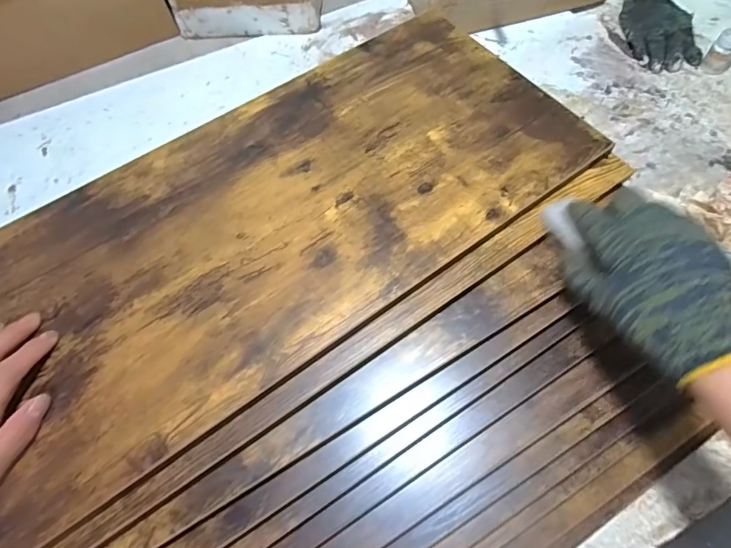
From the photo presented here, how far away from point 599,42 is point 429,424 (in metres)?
0.659

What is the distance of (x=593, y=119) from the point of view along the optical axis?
0.622 metres

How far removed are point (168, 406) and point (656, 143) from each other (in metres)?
0.646

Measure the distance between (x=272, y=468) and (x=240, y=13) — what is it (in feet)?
2.209

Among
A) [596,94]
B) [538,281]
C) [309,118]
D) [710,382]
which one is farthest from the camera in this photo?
[596,94]

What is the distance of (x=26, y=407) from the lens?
0.346 meters

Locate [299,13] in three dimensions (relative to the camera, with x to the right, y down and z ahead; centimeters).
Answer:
(-10.4, -41.5, 70.2)

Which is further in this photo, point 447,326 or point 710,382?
point 447,326

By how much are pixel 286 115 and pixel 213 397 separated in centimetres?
28.2

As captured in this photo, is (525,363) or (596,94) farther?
(596,94)

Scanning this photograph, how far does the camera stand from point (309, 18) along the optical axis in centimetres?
71.0

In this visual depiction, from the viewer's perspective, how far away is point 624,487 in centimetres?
41.0

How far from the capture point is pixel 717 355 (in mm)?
276

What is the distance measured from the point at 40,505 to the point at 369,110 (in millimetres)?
412

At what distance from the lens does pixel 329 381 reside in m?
0.362

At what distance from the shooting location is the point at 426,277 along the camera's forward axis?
1.229 feet

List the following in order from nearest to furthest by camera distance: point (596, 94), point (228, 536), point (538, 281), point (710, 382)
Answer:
point (710, 382) < point (228, 536) < point (538, 281) < point (596, 94)

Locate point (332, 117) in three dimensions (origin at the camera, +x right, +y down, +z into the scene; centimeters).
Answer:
(-3.3, -16.2, 46.2)

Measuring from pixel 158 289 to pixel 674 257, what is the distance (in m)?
0.388

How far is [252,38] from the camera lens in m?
0.751

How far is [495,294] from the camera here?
1.269ft

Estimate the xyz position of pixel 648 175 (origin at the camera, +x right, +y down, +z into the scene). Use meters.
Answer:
(0.364, -0.128, 0.568)

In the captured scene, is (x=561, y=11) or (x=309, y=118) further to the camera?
(x=561, y=11)
